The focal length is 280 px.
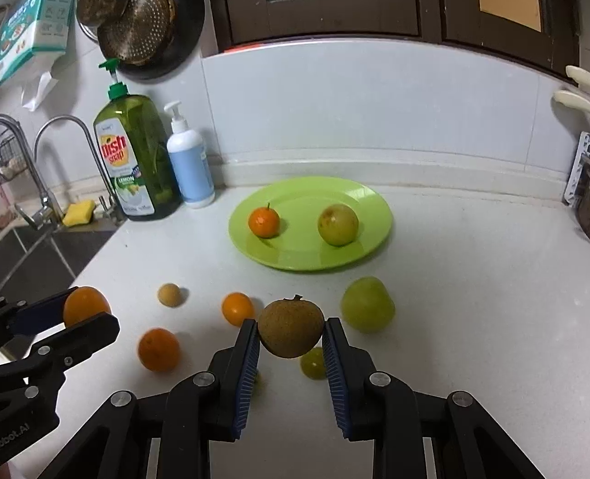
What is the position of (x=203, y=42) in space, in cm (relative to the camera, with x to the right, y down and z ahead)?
(-15.4, -33.9, 37.5)

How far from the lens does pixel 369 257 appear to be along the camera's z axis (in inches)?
12.89

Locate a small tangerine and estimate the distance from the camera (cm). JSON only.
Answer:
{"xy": [263, 221], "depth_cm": 35.1}

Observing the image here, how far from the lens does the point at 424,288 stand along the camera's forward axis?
0.919 feet

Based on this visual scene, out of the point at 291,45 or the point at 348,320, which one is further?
the point at 291,45

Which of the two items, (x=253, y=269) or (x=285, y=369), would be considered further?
(x=253, y=269)

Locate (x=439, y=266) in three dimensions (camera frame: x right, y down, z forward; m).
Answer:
(0.172, 0.031, 0.302)

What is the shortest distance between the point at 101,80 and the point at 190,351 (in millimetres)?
551

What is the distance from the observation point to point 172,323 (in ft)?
0.90

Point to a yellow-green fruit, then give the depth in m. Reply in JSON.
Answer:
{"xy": [336, 223], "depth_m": 0.316}

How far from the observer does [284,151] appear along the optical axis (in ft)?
1.57

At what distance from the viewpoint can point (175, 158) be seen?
40.5 centimetres

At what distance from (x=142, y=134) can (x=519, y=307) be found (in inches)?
22.03

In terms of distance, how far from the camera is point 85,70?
0.39 meters

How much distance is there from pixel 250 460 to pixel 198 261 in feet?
0.84

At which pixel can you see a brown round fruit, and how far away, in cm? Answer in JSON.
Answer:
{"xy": [290, 326], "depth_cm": 10.7}

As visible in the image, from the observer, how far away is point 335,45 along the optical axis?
13.83 inches

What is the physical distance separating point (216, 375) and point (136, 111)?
0.42 m

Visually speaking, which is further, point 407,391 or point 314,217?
point 314,217

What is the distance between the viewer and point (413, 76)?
357 mm
